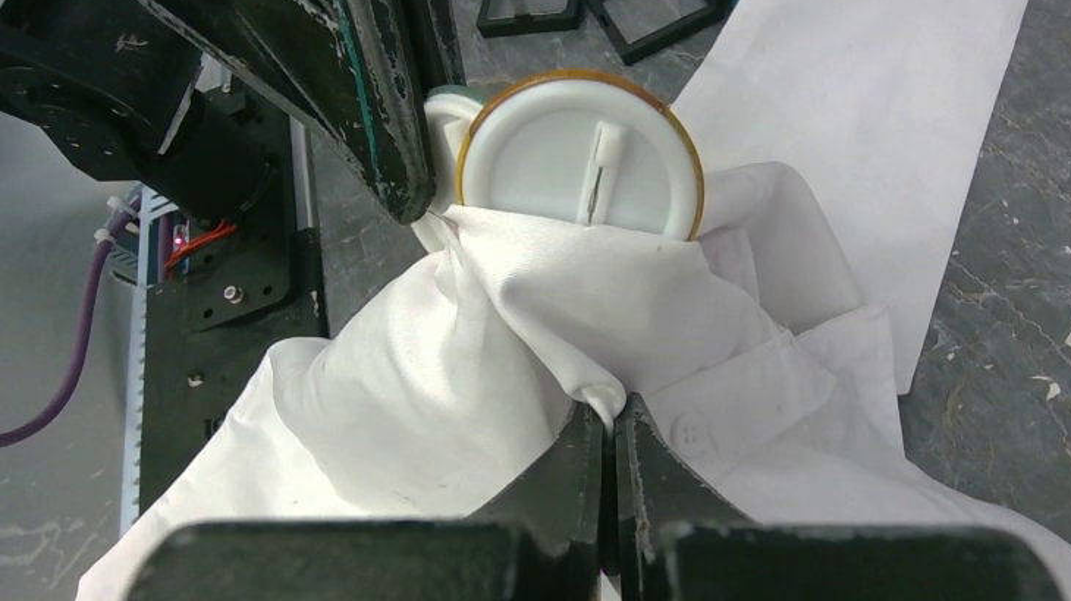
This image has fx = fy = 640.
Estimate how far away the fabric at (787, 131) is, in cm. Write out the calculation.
Real size: about 16.4 cm
Endpoints: (678, 98), (968, 187)
Size in pixels = sqrt((968 - 678)^2 + (187 - 98)^2) = 303 px
Distance from the camera = focal length * real size / size in pixels = 640 * 16.4 / 303 = 34.6 cm
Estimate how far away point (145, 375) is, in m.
0.374
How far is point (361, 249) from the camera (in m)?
0.383
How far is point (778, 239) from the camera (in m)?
0.246
